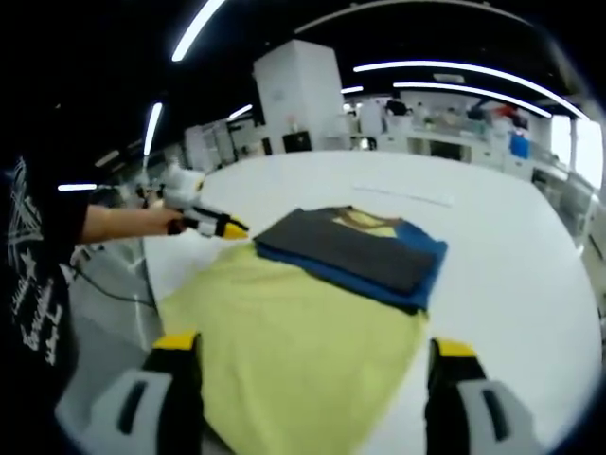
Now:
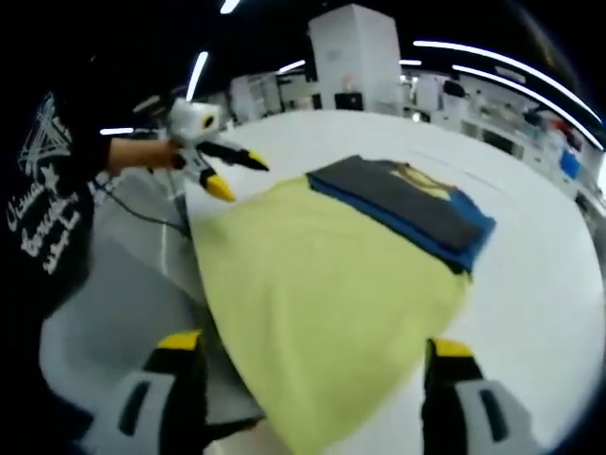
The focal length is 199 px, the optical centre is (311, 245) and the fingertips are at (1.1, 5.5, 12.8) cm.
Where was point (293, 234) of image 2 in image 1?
[244, 306]
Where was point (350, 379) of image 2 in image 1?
[319, 432]
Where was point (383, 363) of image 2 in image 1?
[348, 417]
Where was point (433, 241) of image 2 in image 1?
[382, 287]
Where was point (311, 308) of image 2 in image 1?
[272, 374]
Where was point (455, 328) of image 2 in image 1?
[414, 372]
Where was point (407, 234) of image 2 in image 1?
[356, 287]
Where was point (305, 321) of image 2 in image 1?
[268, 386]
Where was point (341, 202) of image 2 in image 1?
[288, 265]
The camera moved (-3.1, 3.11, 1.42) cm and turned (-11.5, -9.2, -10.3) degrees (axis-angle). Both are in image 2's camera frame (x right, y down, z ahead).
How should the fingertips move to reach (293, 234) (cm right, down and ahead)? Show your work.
Match in image 1: (244, 306)
Lens distortion: too large to triangulate
Depth ≈ 26.4 cm
Right of the camera = (x − centre x) × depth ÷ focal length = (293 − 311) × 26.4 ÷ 199 = -2.4 cm
Down from the camera = (y − centre y) × depth ÷ focal length = (234 − 245) × 26.4 ÷ 199 = -1.5 cm
Offset = (right, down, depth) − fingertips = (-2.4, -1.5, 26.4) − (1.1, 5.5, 12.8) = (-3.5, -7.0, 13.6) cm
Would closing now pinch that exact spot? no
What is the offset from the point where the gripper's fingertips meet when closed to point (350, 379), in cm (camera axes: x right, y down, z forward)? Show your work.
Match in image 1: (319, 432)
Lens distortion: too large to triangulate
Depth ≈ 12.9 cm
Right of the camera ≈ 3.1 cm
Down from the camera ≈ 10.5 cm
Offset = (right, down, depth) − fingertips = (3.1, 10.5, 12.9) − (1.1, 5.5, 12.8) = (2.0, 5.0, 0.1) cm
Would closing now pinch that exact spot? no
